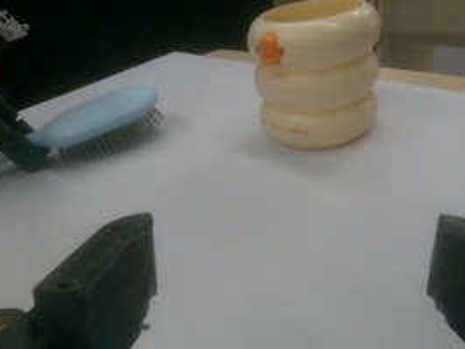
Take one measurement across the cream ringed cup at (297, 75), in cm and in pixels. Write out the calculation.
Physical size ≈ 9.7 cm
Edges: (255, 75), (377, 75)
Size in the image = 377 - 255 = 122 px
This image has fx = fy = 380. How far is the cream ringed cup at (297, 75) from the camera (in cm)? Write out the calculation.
Distance from the camera = focal length × physical size / size in the image = 380 × 9.7 / 122 = 30.2 cm
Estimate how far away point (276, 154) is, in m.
0.325
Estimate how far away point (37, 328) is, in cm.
6.3
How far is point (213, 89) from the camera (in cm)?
47.7
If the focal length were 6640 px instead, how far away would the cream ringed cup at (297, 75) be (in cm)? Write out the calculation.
Distance from the camera = focal length × physical size / size in the image = 6640 × 9.7 / 122 = 527.9 cm
